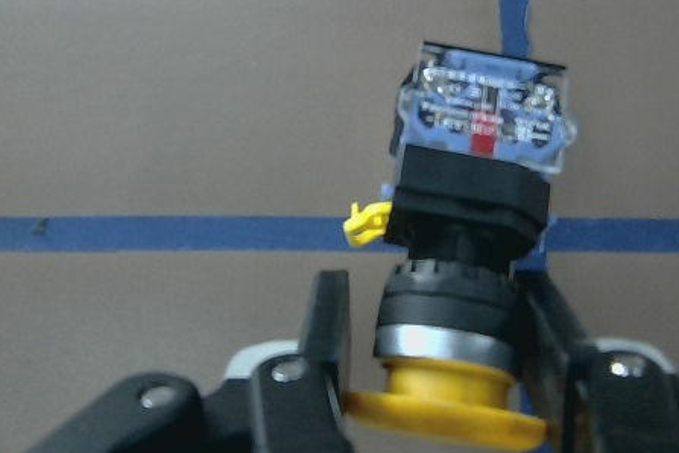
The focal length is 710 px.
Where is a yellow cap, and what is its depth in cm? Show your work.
Pixel: (436, 399)
Opposite edges: (441, 439), (452, 361)
Apparent size = sqrt((452 - 441)^2 + (439 - 361)^2) = 79 px
Physical size: about 1.3 cm
Depth = focal length * physical size / apparent size = 710 * 1.3 / 79 = 11.7 cm
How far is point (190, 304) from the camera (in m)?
0.195
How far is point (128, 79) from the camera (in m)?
0.215
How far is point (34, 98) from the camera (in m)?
0.213
